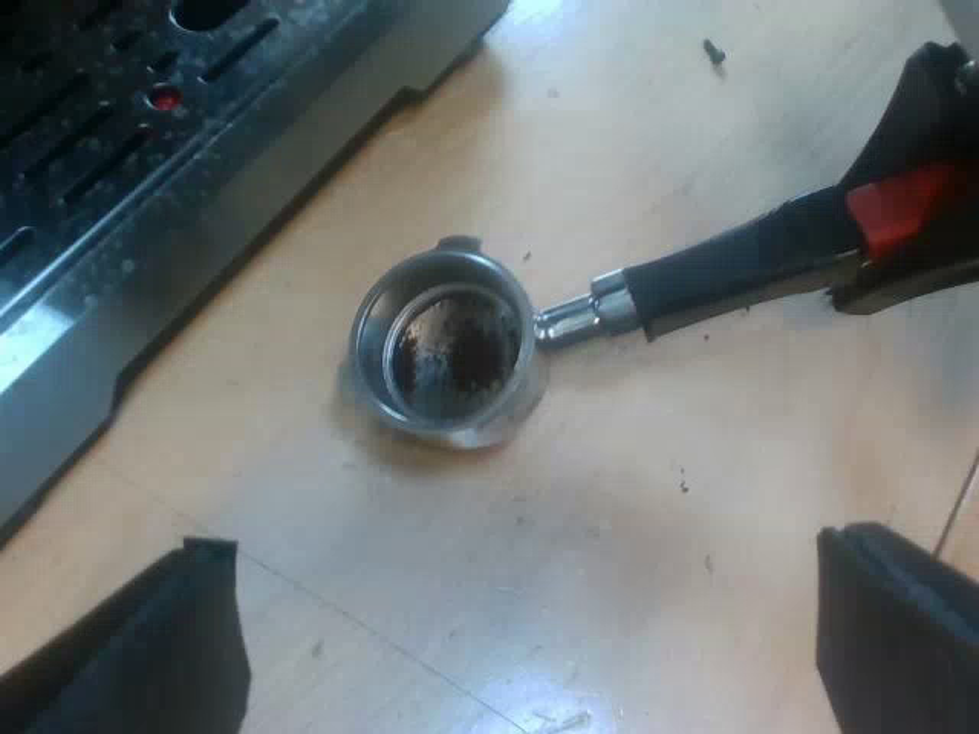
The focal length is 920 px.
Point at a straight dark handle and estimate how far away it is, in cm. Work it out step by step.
Location: (735, 268)
Endpoints: (636, 308), (857, 226)
Span in pixels = √((857 - 636)² + (308 - 226)²) = 236 px
True span ≈ 6.9 cm
Distance = focal length × true span / span in pixels = 920 × 6.9 / 236 = 26.9 cm
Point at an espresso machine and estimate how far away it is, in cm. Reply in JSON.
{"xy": [153, 153], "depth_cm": 28.8}
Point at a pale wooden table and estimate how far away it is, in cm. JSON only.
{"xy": [689, 505], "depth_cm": 31.1}
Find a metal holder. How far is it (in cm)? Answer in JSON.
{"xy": [444, 352], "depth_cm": 31.6}
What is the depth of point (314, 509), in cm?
29.5
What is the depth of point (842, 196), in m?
0.282
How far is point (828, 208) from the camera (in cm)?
28.2
